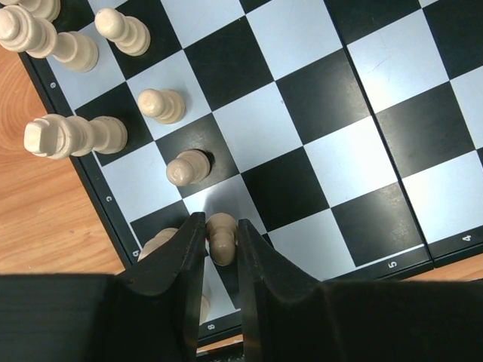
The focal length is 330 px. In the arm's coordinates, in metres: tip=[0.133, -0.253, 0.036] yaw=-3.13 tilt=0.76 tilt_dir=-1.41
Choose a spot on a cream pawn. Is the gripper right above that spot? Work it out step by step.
Cream pawn: at (223, 238)
Where the gripper would land: (220, 224)
Offset right in the picture: about 0.004 m
Offset up in the picture: about -0.001 m
Picture right, in the arm's axes = (cos(yaw), sin(yaw)) = (cos(-3.13), sin(-3.13)) = (-1.000, -0.012)
Picture up, in the arm's axes = (-sin(yaw), cos(yaw)) = (0.012, -1.000)
Move = offset right * picture right + offset up * picture up = 0.004 * (-1.000, -0.012) + (-0.001) * (0.012, -1.000) = (-0.004, 0.001) m
New position = tip + move = (0.133, -0.253) + (-0.004, 0.001) = (0.129, -0.252) m
Length of the move = sqrt((-0.004)^2 + 0.001^2) = 0.004 m
Lined up (within 0.02 m)? 0.004 < 0.02, so yes
